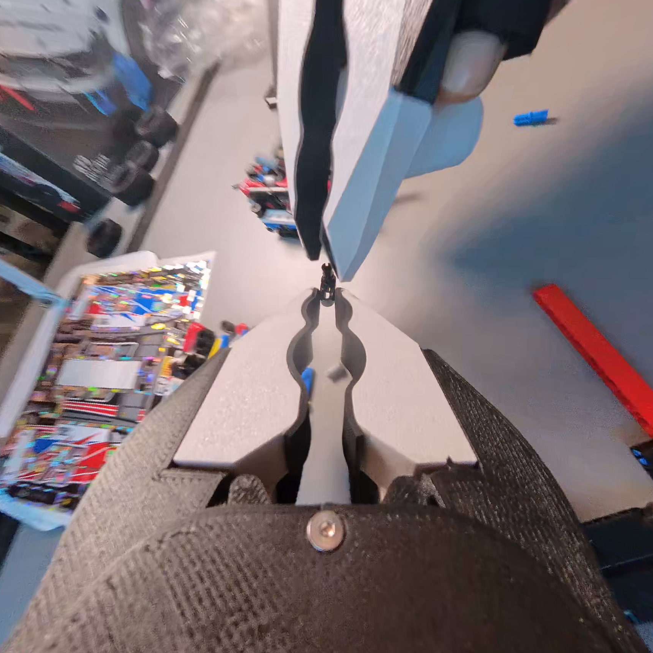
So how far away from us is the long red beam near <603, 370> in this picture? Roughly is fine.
4 inches
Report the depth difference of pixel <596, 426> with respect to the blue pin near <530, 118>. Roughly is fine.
-2 inches
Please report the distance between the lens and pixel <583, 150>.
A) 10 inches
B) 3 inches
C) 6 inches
C
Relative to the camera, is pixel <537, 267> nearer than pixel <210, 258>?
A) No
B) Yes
B
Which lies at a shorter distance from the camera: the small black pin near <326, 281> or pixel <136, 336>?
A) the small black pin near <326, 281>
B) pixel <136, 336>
A
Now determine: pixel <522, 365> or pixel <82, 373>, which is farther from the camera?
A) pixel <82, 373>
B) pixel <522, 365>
A
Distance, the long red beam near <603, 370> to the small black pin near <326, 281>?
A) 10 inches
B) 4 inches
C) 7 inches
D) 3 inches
B
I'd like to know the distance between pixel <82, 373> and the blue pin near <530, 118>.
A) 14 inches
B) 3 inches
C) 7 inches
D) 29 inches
A
